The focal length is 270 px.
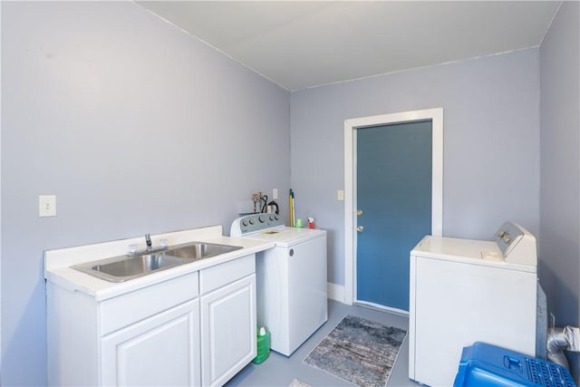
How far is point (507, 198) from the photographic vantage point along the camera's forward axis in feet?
7.59

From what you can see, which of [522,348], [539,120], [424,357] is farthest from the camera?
[539,120]

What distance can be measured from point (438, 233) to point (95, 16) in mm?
3015

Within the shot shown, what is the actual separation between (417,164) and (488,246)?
1021 mm

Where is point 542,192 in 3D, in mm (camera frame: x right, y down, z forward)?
(1968, -7, 2131)

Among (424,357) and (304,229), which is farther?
(304,229)

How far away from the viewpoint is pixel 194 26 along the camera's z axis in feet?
6.50

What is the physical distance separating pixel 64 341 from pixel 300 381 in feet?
4.56

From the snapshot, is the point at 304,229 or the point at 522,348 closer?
the point at 522,348

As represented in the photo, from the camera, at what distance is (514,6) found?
1.72 meters

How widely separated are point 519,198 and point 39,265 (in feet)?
10.8

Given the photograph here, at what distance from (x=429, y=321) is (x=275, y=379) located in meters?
1.10

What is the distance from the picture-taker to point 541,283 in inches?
83.9

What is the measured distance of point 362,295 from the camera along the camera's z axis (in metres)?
3.07

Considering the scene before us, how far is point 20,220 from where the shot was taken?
4.28ft

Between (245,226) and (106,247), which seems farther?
(245,226)

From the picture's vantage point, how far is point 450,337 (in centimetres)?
169

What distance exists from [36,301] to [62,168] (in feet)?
2.22

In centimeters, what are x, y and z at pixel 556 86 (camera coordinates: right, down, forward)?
(177, -71, 182)

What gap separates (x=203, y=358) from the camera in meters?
1.54

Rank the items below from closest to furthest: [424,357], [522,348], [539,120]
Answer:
1. [522,348]
2. [424,357]
3. [539,120]

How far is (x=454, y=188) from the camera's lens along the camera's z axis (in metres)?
2.51

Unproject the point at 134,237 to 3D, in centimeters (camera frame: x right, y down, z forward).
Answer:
(-99, 28, 175)
